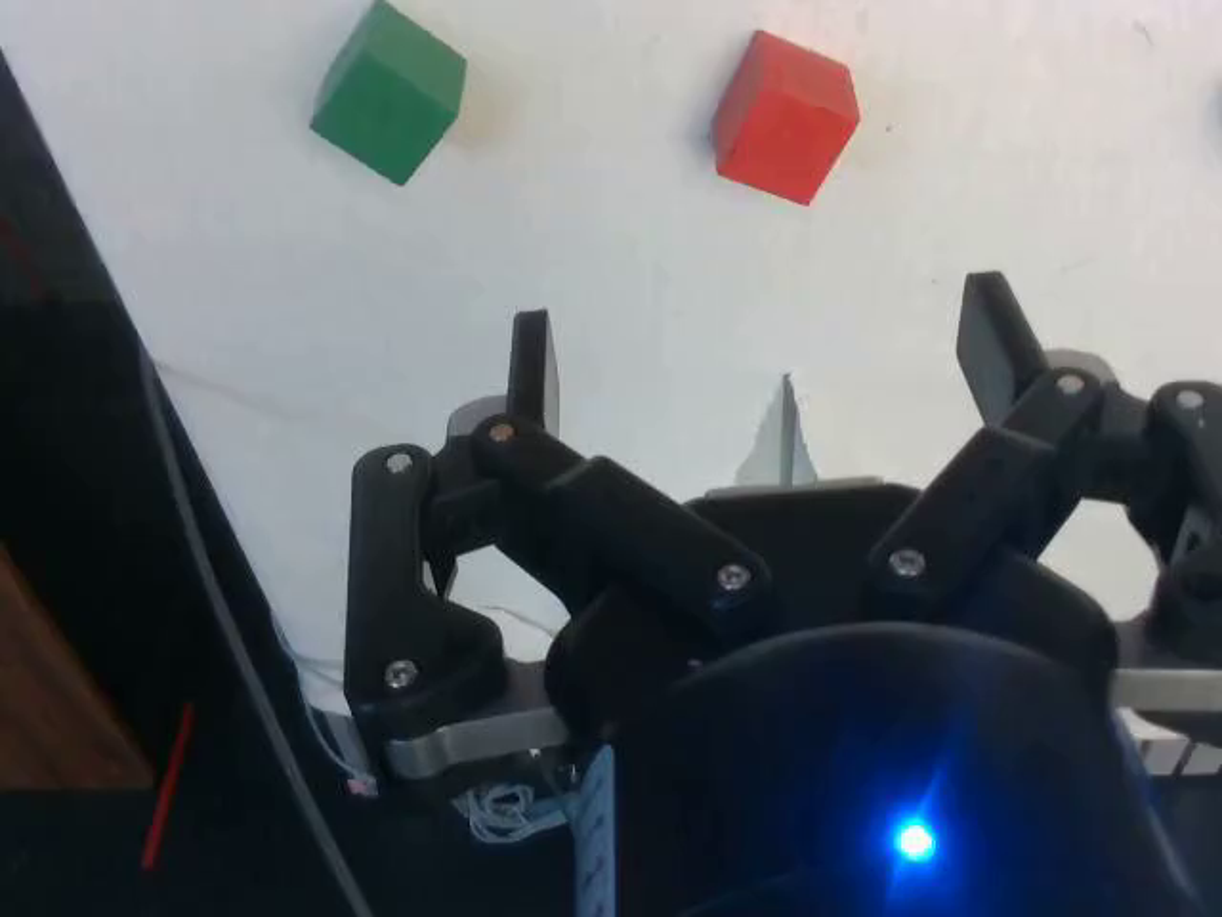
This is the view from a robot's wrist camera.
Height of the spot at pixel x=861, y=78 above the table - 0.0 centimetres.
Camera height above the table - 52.2 centimetres.
